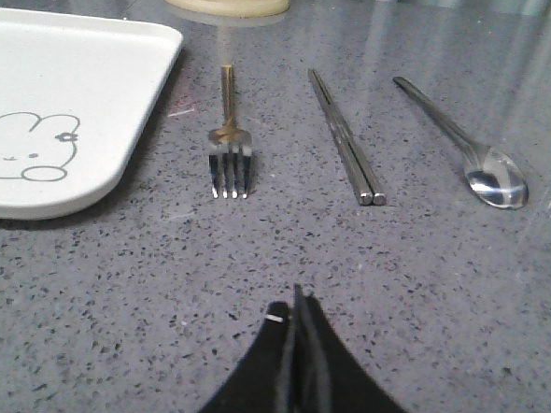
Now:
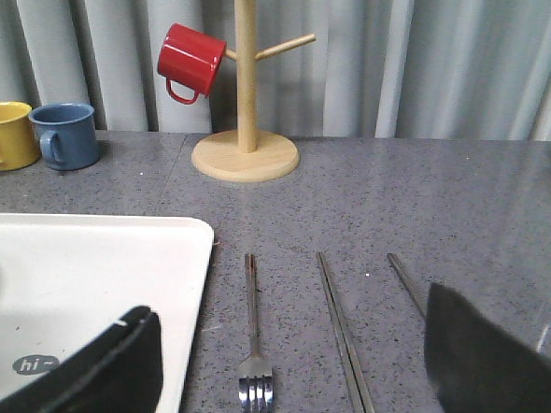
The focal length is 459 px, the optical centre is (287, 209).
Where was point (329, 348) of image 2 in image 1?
[323, 142]
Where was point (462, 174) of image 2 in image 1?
[474, 32]
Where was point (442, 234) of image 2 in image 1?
[455, 69]
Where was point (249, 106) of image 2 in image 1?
out of view
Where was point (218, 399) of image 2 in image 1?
[181, 171]
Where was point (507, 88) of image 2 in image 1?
out of view
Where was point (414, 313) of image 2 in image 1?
[426, 122]
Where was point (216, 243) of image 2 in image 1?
[185, 52]
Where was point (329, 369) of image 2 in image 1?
[323, 157]
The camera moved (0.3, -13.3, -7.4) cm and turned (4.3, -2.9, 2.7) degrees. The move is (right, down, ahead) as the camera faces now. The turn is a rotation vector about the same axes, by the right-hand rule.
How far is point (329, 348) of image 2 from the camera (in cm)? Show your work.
Match in image 1: (323, 142)
Lens distortion: small
With the camera's turn undone = (323, 142) rotated by (-4.3, 2.9, -2.7) degrees = (344, 174)
Shift in y = 174 - 348 = -174 px
Pixels from centre = 174 - 209 = -35 px
Depth = (focal length * move down - pixels from centre * move ahead) / shift = (459 * (-13.3) - (-35) * (-7.4)) / (-174) = (-6104.7 - 259) / (-174) = -6363.7 / (-174) = 36.6 cm
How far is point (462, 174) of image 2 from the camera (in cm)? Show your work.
Match in image 1: (474, 32)
Lens distortion: small
With the camera's turn undone = (474, 32) rotated by (-4.3, 2.9, -2.7) degrees = (488, 58)
Shift in y = 58 - 174 = -116 px
Pixels from centre = 58 - 209 = -151 px
Depth = (focal length * move down - pixels from centre * move ahead) / shift = (459 * (-13.3) - (-151) * (-7.4)) / (-116) = (-6104.7 - 1117.4) / (-116) = -7222.1 / (-116) = 62.3 cm
